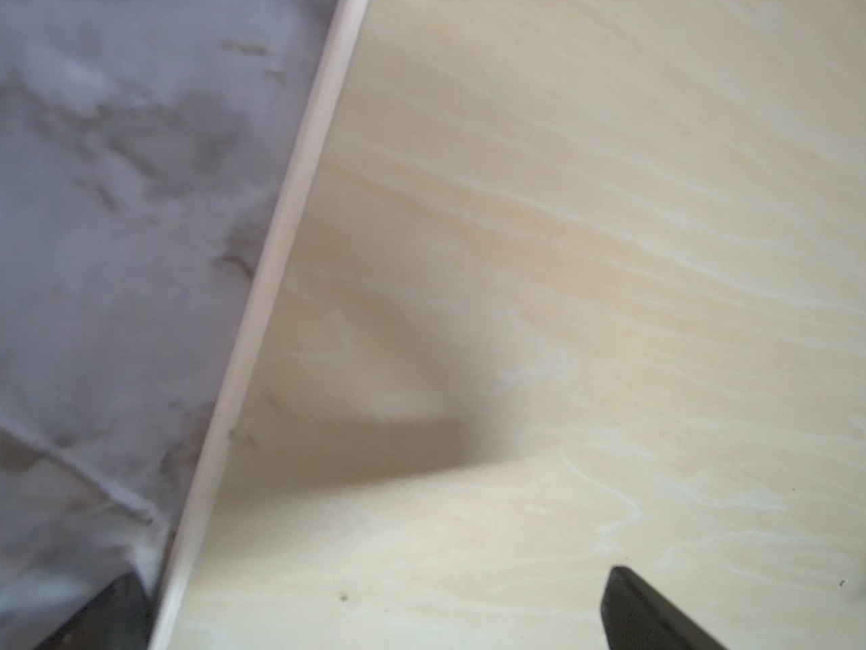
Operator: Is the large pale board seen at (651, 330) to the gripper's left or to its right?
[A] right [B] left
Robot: A
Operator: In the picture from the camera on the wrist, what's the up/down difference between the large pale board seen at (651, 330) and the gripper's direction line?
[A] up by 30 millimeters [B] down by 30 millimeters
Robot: A
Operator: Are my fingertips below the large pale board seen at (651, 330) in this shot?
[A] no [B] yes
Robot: B
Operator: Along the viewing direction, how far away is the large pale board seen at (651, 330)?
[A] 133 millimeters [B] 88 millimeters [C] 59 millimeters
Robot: A
